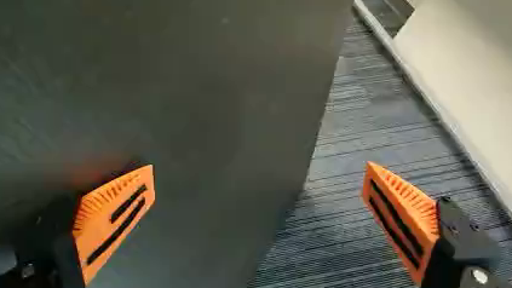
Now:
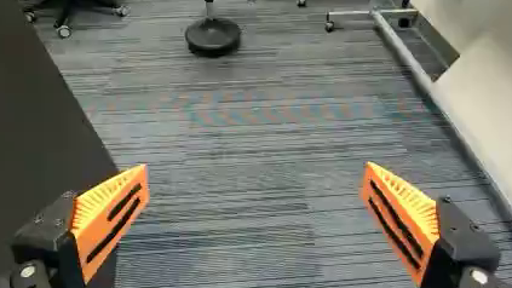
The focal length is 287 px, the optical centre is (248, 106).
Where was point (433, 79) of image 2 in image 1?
[392, 35]
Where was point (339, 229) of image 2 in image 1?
[310, 176]
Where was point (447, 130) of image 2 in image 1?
[405, 81]
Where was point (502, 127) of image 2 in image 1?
[451, 72]
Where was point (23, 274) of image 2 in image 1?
on the gripper
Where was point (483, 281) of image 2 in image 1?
on the gripper
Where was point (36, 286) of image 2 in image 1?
on the gripper
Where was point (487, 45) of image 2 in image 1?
out of view
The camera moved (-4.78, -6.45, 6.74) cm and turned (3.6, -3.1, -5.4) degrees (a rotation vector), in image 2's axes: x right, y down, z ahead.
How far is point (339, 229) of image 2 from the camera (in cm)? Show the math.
Same point in image 1: (310, 176)
Lens distortion: small
With the camera's turn undone = (310, 176) rotated by (-3.6, 3.1, 5.4) degrees = (320, 203)
Disparity in y = 203 - 229 = -26 px
Pixels from centre = 203 - 106 = 97 px
Depth = (focal length * move down - pixels from centre * move ahead) / disparity = (287 * (-6.45) - 97 * 6.74) / (-26) = (-1851.15 - 653.78) / (-26) = -2504.93 / (-26) = 96.3 cm
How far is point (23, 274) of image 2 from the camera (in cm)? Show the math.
Same point in image 1: it moves with the camera, so can't triangulate
Estimated depth ≈ 10.0 cm
